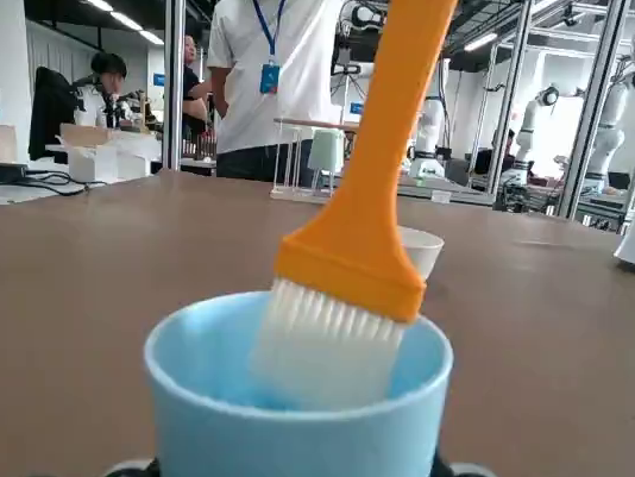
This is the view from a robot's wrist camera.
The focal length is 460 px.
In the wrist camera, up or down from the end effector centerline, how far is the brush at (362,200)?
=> up 0.075m
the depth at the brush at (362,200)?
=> about 0.109m
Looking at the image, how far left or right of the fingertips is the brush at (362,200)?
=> right 0.016m
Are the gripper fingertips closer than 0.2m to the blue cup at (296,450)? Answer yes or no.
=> yes
